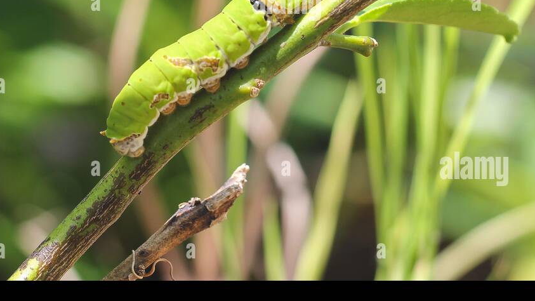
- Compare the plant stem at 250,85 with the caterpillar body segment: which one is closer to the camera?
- the plant stem
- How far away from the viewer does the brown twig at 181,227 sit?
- around 13.8 cm
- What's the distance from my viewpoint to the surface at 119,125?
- around 16.1 cm
